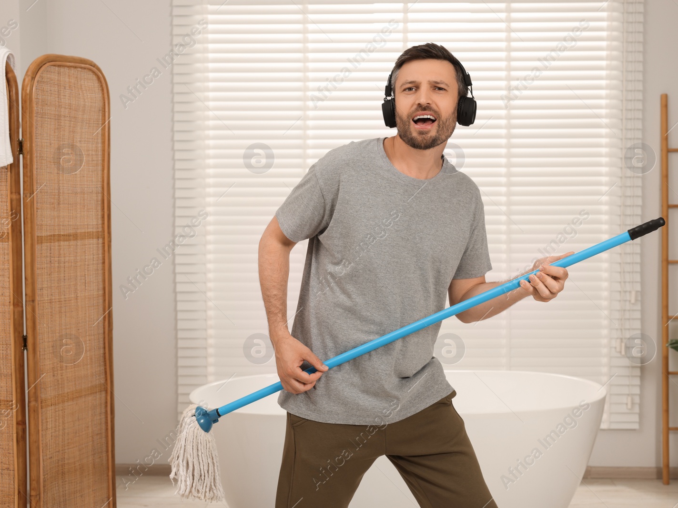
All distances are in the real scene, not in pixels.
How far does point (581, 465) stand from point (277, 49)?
7.79 feet

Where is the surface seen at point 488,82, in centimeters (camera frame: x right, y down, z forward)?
(75, -86, 294)

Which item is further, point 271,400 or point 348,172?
point 271,400

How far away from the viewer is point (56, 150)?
1770 mm

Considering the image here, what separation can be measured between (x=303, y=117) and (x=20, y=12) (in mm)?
1389

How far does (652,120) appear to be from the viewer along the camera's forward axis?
2897 mm

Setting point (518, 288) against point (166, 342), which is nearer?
point (518, 288)

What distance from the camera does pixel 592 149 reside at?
9.62 ft

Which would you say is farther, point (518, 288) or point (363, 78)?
point (363, 78)

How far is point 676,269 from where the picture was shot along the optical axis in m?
2.89

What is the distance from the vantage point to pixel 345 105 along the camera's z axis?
9.80 ft

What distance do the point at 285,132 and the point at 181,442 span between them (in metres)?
1.80

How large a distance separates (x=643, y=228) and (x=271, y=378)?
6.55ft

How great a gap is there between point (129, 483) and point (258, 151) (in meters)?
1.78

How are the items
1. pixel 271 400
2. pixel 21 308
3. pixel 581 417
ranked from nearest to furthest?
pixel 21 308
pixel 581 417
pixel 271 400

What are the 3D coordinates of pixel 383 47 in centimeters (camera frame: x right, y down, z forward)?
(22, -104, 295)

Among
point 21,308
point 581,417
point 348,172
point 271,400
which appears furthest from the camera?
point 271,400

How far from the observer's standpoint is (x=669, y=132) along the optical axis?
2.89m

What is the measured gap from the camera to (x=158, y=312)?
3045 millimetres

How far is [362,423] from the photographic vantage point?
131 cm

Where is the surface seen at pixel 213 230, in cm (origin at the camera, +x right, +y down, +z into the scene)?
(-64, -12, 302)

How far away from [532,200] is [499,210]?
0.17m

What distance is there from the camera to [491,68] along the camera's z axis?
2.94 metres
